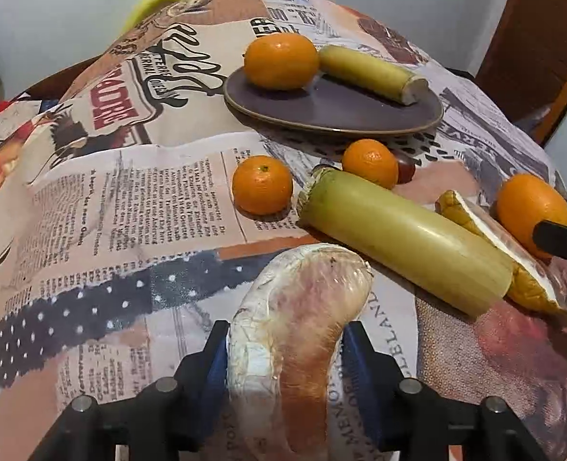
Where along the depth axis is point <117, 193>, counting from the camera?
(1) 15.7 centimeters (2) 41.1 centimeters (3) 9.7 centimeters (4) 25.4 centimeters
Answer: (1)
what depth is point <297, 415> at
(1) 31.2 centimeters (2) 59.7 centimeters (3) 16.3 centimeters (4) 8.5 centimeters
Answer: (4)
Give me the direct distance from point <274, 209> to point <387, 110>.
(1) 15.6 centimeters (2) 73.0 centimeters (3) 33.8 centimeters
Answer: (1)
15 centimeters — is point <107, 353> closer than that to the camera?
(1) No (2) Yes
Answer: (2)
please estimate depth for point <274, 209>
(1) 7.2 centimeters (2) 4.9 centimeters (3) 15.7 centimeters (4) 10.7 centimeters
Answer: (3)
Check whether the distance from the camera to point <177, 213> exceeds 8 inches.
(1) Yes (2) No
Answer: (2)
